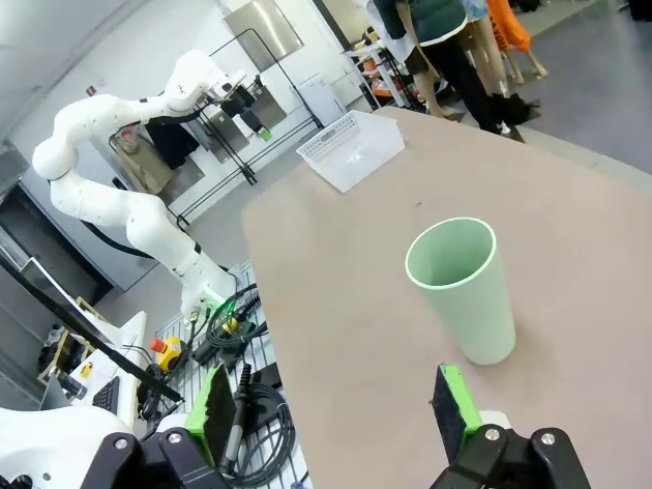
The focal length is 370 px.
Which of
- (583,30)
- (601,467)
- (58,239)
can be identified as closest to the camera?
(601,467)

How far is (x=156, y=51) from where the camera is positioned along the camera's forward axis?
10.715ft

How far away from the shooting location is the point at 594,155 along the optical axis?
5.164 feet

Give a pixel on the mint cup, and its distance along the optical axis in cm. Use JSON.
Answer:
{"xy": [467, 291], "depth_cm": 30.4}

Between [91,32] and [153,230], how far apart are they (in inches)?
122.98

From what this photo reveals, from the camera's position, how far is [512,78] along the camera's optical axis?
257.5 centimetres

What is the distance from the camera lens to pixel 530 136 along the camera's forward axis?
6.521 feet

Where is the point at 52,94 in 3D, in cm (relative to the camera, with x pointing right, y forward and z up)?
(-290.7, 303.4, 162.8)

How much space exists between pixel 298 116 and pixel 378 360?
3.93m

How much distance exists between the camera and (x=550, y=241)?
17.91 inches

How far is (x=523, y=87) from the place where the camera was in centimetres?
243.2

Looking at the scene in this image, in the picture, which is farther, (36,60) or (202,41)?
(202,41)

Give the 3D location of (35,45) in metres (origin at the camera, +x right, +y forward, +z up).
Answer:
(-2.200, 1.948, 1.547)

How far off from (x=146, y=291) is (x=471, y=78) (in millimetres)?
3596

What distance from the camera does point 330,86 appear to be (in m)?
4.01

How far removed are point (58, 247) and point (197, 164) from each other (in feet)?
8.66

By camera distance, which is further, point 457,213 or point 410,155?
point 410,155

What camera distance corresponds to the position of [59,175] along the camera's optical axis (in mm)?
782
